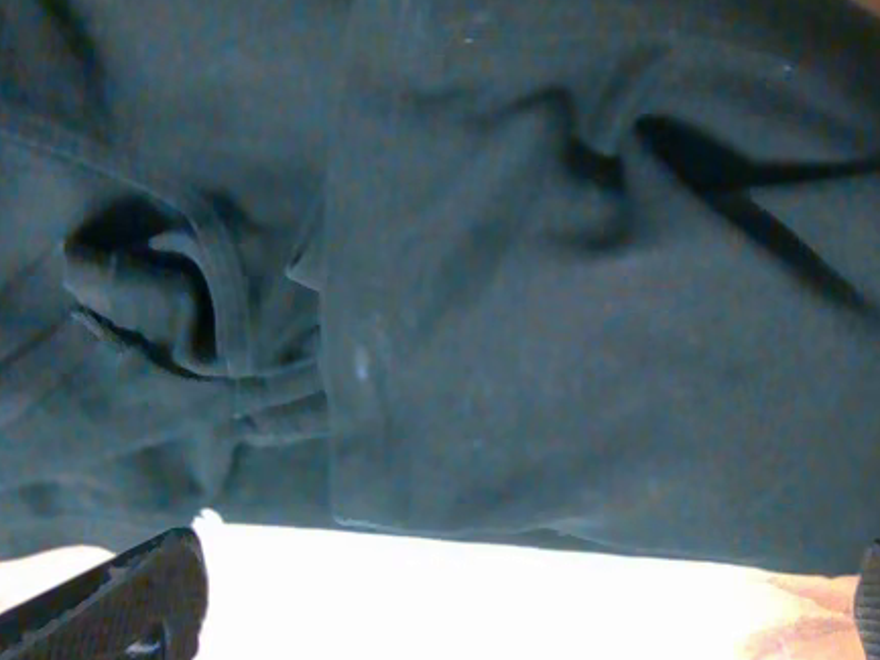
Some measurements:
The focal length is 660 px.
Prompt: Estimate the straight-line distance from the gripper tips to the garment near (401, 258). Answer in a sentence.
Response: The gap between the jaw tips and the garment near (401, 258) is about 12.5 centimeters.

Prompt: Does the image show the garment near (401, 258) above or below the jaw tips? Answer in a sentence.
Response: In the image, the garment near (401, 258) is above the jaw tips.

